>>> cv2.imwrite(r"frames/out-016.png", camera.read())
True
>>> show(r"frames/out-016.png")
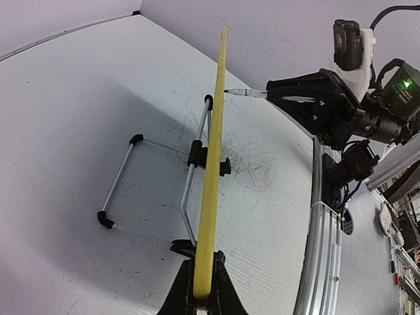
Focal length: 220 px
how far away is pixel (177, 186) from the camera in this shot 33.5 cm
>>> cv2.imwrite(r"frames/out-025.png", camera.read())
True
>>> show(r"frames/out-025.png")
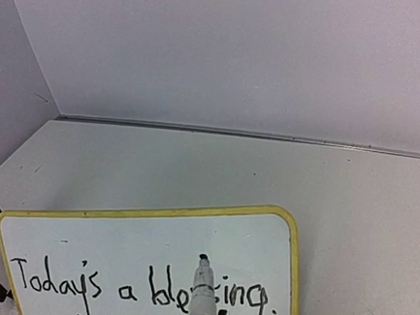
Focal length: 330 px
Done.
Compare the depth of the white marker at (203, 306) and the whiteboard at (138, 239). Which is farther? the whiteboard
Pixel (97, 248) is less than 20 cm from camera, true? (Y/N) N
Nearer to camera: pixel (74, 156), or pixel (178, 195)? pixel (178, 195)
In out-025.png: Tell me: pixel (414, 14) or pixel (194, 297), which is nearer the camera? pixel (194, 297)
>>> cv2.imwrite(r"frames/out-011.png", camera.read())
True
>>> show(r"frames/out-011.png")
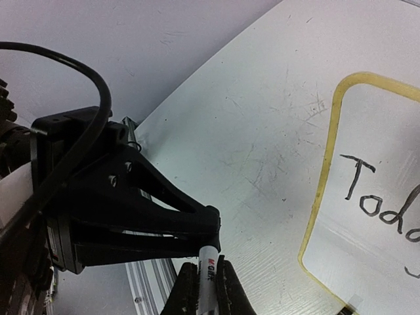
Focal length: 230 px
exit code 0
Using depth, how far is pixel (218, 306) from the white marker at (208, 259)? 3.6 cm
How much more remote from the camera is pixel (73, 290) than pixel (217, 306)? 39.1 cm
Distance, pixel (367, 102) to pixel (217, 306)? 11.8 cm
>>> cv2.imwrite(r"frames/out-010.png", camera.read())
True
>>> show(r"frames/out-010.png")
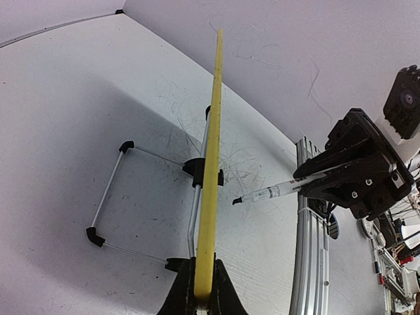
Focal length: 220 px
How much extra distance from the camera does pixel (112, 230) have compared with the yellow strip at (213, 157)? 14.2 cm
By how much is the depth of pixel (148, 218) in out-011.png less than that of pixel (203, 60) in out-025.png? 54.1 cm
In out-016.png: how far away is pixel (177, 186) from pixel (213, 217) 26.2 cm
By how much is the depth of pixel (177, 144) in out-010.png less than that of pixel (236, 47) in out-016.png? 24.1 cm
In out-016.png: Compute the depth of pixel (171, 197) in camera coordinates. 31.9 cm
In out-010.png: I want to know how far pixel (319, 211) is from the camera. 49.9 cm
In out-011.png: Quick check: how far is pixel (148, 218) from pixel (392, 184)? 13.5 cm
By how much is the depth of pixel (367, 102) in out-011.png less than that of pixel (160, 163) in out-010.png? 24.8 cm
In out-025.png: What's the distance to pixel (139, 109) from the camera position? 81.0 cm
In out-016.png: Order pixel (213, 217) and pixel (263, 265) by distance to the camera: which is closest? pixel (213, 217)
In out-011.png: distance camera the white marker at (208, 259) 9.9 cm
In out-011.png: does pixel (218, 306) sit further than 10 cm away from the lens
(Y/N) N
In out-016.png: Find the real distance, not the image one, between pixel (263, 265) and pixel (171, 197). 18.4 cm
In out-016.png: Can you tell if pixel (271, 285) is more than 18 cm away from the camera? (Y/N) Y
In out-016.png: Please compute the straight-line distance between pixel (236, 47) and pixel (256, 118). 24.8 cm
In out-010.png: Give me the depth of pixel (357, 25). 44.5 cm
